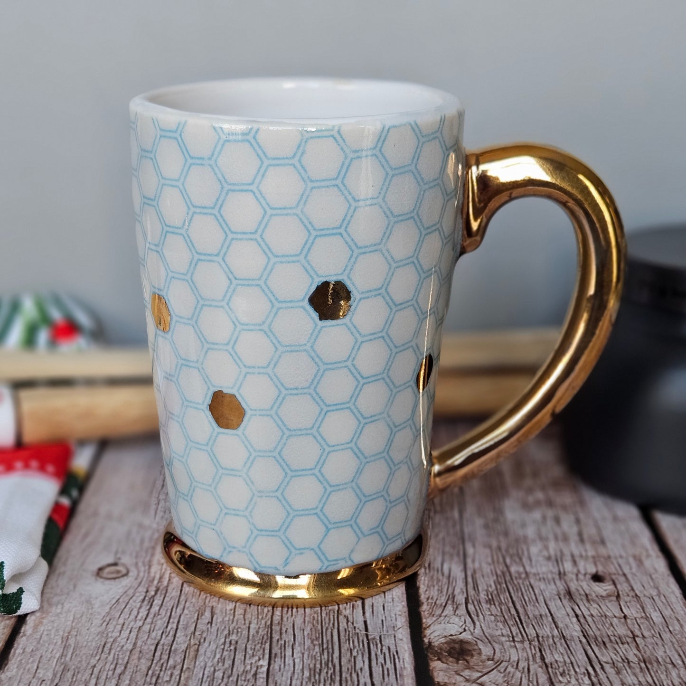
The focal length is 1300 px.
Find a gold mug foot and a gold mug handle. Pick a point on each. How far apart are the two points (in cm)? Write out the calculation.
Gold mug foot: pixel (297, 583), depth ≈ 35.5 cm
Gold mug handle: pixel (584, 308), depth ≈ 36.8 cm
Offset across the image ≈ 11.0 cm
Depth offset = 36.8 - 35.5 = 1.3 cm
Straight-line distance = √(offset across the image² + depth offset²) = √(11.0² + 1.3²) = 11.1 cm
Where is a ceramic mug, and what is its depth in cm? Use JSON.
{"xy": [328, 321], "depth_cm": 32.8}
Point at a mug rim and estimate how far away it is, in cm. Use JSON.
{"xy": [305, 88], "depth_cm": 37.9}
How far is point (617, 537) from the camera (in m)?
0.395
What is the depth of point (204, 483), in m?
0.352
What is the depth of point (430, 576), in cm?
37.3
